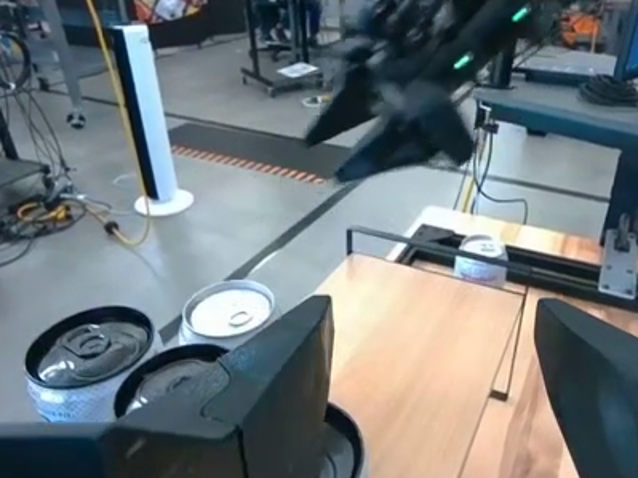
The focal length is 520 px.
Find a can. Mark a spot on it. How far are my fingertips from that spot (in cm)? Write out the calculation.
Where the fingertips would meet: pixel (436, 320), depth: about 11.0 cm
Can: pixel (87, 352), depth: about 23.5 cm
Ahead = object depth - fingertip depth = 23.5 - 11.0 = 12.5 cm
Right of the fingertips: about -14.7 cm
Down from the fingertips: about 3.7 cm
Straight-line distance = sqrt(ahead^2 + right^2 + down^2) = sqrt(12.5^2 + (-14.7)^2 + 3.7^2) = 19.6 cm
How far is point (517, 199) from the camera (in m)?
2.695
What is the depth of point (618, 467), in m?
0.076
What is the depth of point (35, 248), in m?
2.437
